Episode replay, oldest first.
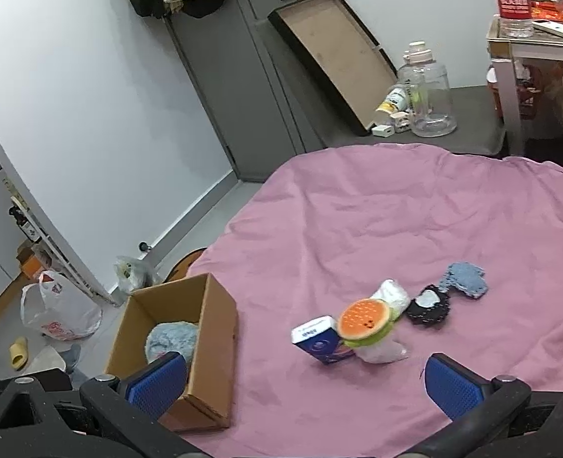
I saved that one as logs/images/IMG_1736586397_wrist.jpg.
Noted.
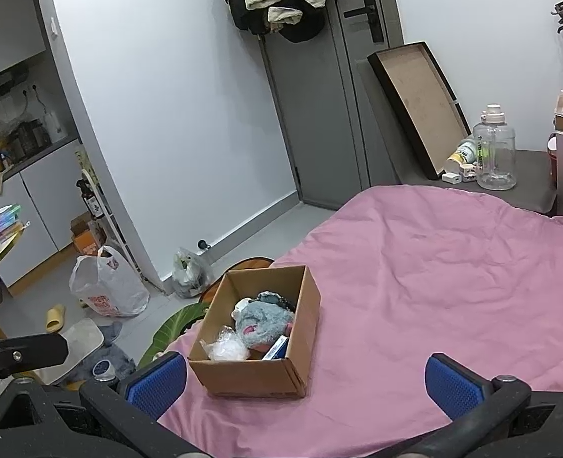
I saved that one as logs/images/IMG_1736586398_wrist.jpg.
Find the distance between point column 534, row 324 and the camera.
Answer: around 0.452 m
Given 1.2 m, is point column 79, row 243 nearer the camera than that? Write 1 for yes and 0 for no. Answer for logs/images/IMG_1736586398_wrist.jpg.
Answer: 0
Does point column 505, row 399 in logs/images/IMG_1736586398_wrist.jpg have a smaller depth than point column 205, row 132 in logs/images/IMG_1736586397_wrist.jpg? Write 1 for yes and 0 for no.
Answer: 1
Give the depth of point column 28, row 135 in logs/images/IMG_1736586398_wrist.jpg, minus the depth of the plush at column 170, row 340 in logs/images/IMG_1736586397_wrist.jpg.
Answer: 1.733 m
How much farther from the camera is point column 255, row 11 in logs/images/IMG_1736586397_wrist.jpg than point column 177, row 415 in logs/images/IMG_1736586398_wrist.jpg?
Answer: 0.738 m
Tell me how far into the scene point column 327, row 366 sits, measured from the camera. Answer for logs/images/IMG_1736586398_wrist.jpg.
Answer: around 0.529 m
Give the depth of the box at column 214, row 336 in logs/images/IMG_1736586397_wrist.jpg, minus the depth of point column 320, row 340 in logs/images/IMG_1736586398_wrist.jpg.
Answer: -0.118 m
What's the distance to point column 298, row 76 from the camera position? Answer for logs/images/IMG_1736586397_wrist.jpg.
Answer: around 0.898 m
